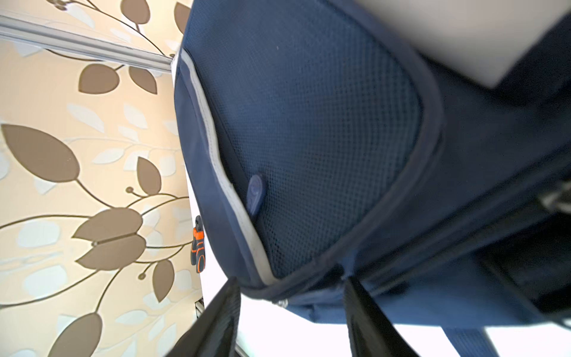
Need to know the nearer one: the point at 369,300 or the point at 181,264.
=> point at 369,300
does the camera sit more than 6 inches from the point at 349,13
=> no
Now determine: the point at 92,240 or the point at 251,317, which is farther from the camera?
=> point at 92,240
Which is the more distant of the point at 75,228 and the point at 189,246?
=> point at 189,246
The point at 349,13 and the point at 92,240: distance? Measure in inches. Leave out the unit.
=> 28.6
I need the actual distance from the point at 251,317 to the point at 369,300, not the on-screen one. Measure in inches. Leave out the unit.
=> 14.8
